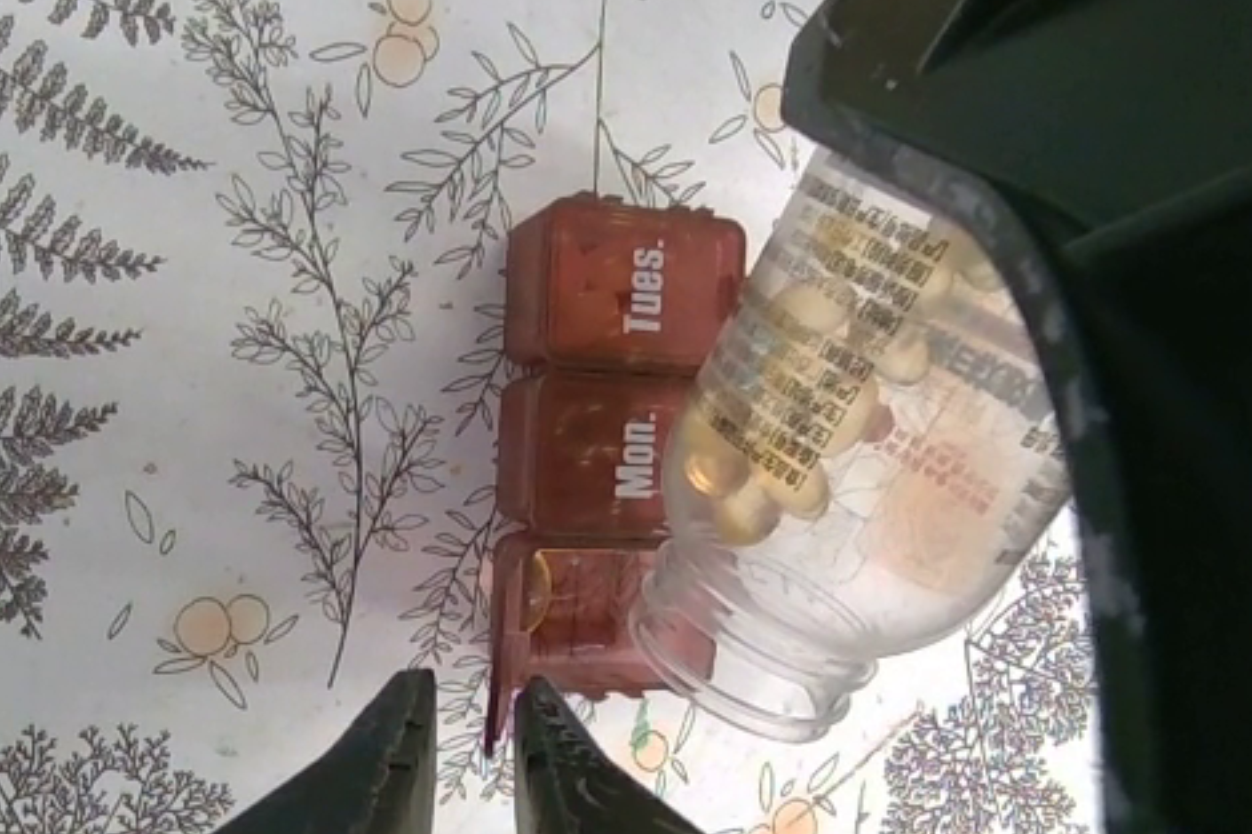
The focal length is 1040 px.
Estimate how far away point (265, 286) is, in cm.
17.9
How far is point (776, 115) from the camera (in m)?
0.207
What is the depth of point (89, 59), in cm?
16.6
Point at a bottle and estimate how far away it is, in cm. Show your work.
Pixel: (864, 467)
Edges: (695, 392), (1013, 565)
Size in the image = sqrt((1013 - 695)^2 + (565 - 392)^2) = 362 px
True size: about 4.5 cm
Distance from the camera = focal length * true size / size in the image = 1040 * 4.5 / 362 = 12.9 cm
